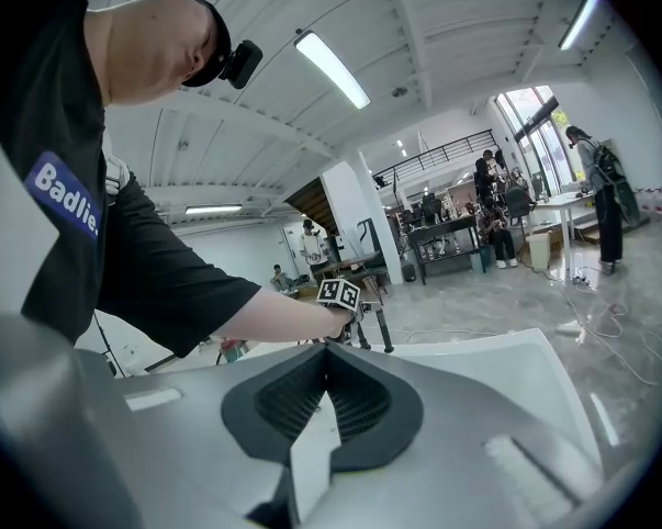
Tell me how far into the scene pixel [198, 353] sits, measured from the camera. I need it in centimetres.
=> 256
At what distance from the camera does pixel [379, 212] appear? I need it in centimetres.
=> 282
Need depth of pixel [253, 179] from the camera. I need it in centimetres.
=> 303
